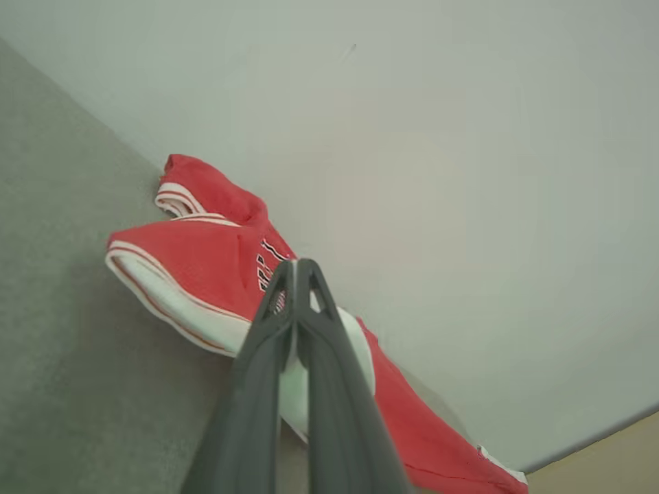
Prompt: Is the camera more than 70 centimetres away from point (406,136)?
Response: no

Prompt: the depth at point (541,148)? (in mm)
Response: It's about 579 millimetres away.

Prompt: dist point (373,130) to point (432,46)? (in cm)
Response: Somewhere around 13 centimetres.

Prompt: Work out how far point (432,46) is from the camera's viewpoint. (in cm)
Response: About 47 centimetres from the camera.

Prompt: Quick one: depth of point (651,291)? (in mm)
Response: Somewhere near 789 millimetres.

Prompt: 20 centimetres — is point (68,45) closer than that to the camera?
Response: no

